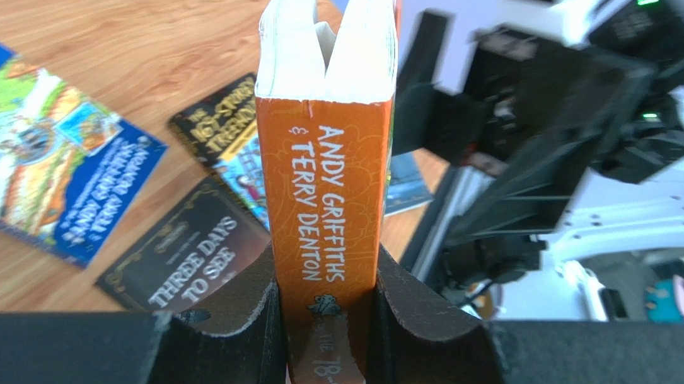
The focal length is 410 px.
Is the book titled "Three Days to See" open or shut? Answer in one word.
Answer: Shut
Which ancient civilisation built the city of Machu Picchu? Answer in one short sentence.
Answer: The Inca built Machu Picchu.
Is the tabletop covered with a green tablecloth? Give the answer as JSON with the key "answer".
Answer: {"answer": "no"}
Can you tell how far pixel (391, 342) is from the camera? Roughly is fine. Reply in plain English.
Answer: It's roughly 73 mm from the lens.
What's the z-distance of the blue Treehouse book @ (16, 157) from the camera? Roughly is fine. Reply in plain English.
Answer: Its depth is about 314 mm.
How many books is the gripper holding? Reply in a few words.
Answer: Just one book
